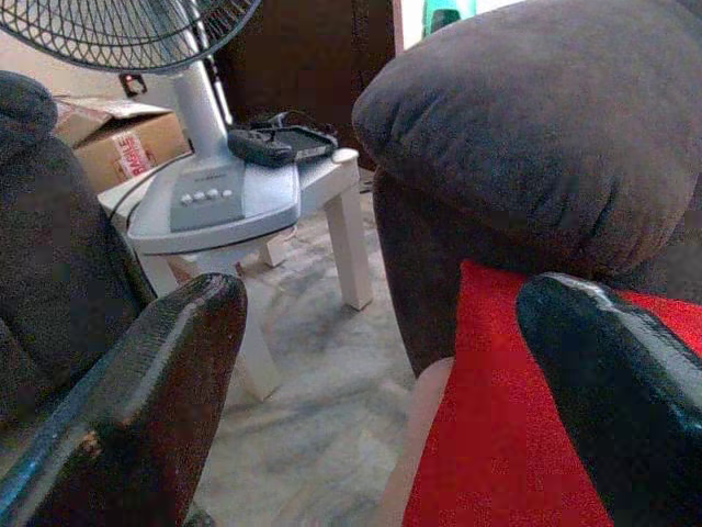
From the viewpoint of this photo, the point at <559, 210> is 12 inches away.
Judging by eye, the point at <284, 295> is 41 inches from the camera.
The direct distance between the point at <317, 311> and the point at <284, 295> works out to 4 inches.
Looking through the camera, the point at <153, 332> is about 3 inches away.
Weighing the point at <317, 311> against the point at <349, 405> for camera distance, the nearer is the point at <349, 405>.
The camera sees the point at <279, 272> at a depth of 44 inches.
